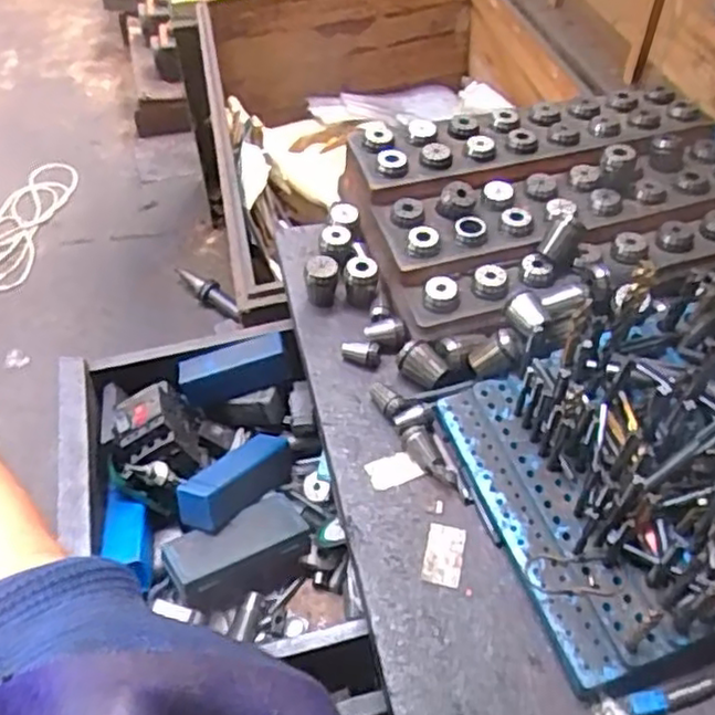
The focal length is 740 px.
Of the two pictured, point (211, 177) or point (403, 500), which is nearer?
point (403, 500)

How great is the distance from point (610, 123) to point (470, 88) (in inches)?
31.04

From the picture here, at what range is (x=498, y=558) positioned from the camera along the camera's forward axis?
1.734 ft

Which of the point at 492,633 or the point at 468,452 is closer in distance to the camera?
the point at 492,633

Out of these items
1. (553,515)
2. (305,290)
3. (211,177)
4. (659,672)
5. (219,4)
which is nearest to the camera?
(659,672)

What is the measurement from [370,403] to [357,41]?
1136 millimetres

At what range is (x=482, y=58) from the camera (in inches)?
55.29

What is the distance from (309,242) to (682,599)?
0.439 metres

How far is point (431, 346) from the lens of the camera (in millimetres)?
619

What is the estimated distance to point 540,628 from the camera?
50.0cm

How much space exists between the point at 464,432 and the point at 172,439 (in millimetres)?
257

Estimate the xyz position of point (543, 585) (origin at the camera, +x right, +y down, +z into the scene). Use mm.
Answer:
(124, 152, 497)

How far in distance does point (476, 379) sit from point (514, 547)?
0.455 ft

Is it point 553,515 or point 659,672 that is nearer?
point 659,672

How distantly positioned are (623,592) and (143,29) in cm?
211.5

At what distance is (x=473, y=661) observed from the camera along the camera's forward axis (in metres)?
0.487

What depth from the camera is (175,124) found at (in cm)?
196.5

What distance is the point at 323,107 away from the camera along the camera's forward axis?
151.2 cm

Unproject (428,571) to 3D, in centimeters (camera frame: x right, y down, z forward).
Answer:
(5.0, 15.0, 52.2)

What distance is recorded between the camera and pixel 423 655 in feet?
1.608

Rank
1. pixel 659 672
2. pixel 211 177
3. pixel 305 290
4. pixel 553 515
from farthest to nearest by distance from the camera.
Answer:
pixel 211 177 → pixel 305 290 → pixel 553 515 → pixel 659 672

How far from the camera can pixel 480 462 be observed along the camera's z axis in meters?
0.558

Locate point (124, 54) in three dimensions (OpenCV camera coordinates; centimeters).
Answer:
(-70.3, -91.3, 221.2)
